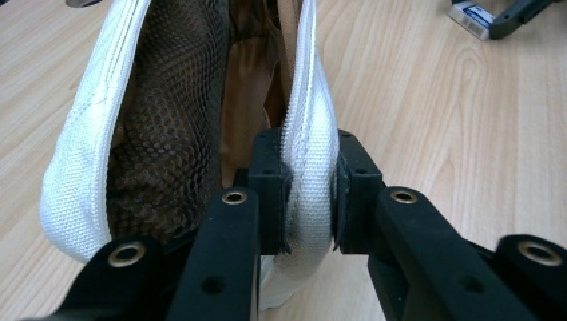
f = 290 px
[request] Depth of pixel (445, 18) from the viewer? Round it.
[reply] Approx. 27 centimeters
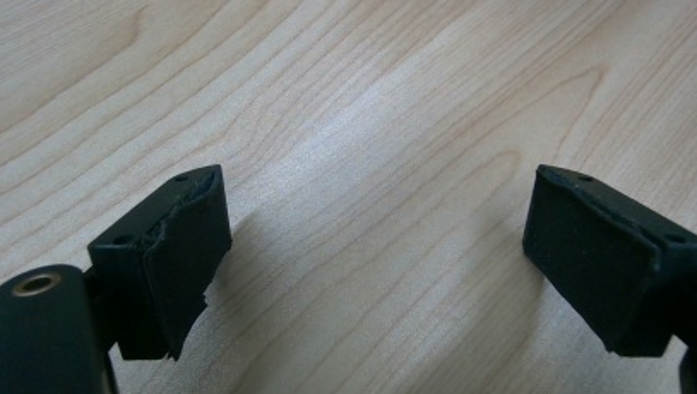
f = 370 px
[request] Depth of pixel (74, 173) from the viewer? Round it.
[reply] Approx. 11 centimeters
